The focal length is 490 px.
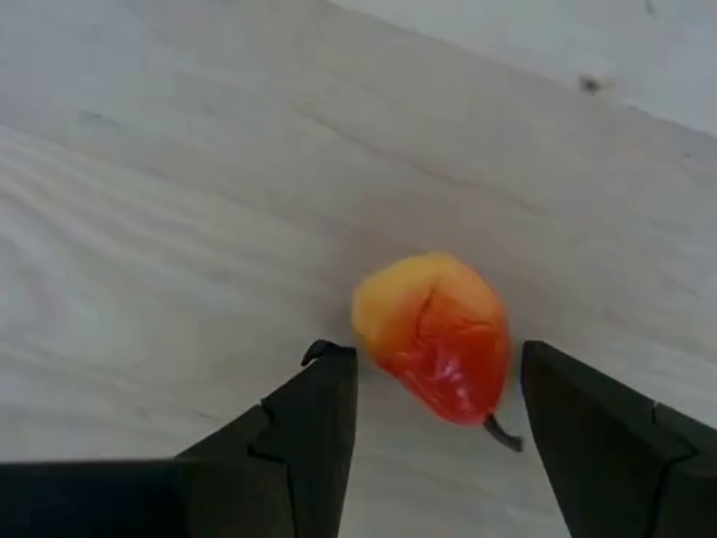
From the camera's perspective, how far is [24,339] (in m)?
0.124

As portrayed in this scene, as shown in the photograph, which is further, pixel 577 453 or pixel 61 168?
pixel 61 168

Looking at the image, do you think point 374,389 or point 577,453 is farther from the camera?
point 374,389

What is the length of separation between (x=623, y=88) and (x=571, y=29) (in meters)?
0.018

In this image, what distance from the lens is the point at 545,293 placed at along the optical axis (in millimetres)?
110

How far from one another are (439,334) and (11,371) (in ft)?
0.353

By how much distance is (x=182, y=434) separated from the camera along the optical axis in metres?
0.122

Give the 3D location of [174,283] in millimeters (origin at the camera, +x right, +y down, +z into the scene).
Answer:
(-44, 3, 118)

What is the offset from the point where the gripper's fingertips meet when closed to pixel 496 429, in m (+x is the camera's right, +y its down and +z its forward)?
(0.015, 0.018, 0.003)

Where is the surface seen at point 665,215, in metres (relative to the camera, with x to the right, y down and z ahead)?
(0.070, -0.012, 0.105)

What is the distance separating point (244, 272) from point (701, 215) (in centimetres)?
10.6

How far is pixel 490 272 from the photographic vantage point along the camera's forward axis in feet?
0.362

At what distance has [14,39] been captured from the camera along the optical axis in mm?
117

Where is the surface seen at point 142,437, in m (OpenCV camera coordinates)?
(-0.053, 0.042, 0.123)

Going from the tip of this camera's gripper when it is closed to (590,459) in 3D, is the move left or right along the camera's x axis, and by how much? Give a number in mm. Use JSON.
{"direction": "right", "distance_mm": 18}

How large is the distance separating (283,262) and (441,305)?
4.2 cm

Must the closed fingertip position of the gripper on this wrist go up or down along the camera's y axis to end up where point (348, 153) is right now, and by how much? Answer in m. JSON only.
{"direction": "up", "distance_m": 0.047}

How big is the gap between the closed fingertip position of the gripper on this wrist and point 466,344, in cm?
1.8

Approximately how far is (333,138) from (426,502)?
0.090 m

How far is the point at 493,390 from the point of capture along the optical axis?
0.095 metres

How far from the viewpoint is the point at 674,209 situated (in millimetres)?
105

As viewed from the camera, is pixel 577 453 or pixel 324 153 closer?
pixel 577 453

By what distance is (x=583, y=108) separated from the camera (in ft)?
0.344

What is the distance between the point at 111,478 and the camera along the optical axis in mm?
37

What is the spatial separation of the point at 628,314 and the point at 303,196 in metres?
0.080
